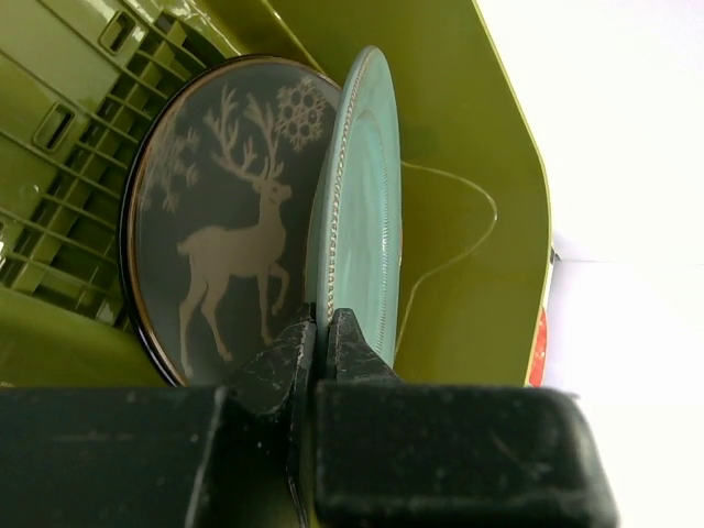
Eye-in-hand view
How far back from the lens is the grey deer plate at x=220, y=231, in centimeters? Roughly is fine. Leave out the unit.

21

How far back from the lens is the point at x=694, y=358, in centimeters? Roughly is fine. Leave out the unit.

78

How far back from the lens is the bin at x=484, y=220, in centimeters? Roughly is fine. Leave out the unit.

34

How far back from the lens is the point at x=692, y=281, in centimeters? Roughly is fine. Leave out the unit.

82

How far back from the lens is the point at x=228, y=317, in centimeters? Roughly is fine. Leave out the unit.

21

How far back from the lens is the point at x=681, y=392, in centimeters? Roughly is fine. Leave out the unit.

77

